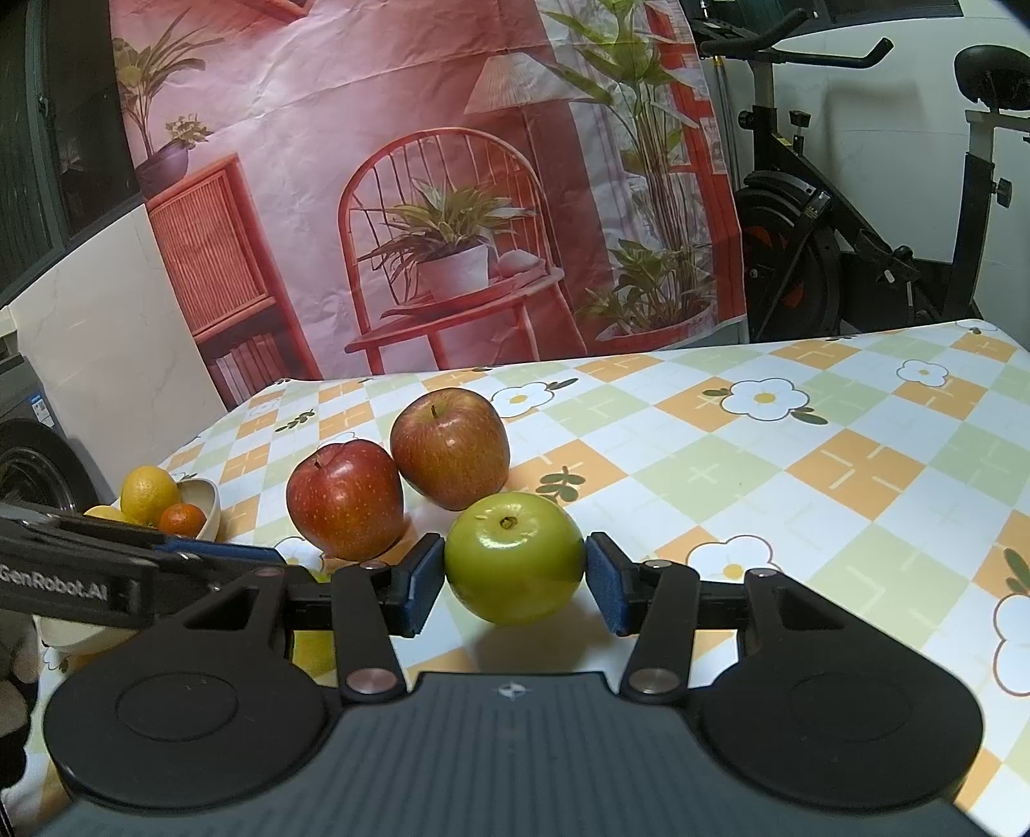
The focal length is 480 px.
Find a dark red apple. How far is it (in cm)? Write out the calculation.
Pixel: (449, 440)
Edges: (401, 474), (502, 421)
Span in the image = √((502 - 401)² + (474 - 421)²) = 114 px
Real span ≈ 5.7 cm
Distance = focal length × real span / span in the image = 480 × 5.7 / 114 = 24.0 cm
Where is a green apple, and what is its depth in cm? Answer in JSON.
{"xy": [513, 550], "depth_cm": 13.1}
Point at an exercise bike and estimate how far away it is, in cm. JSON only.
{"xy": [803, 286], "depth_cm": 100.8}
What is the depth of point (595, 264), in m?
0.965
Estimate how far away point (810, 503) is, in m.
0.180
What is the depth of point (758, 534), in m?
0.177
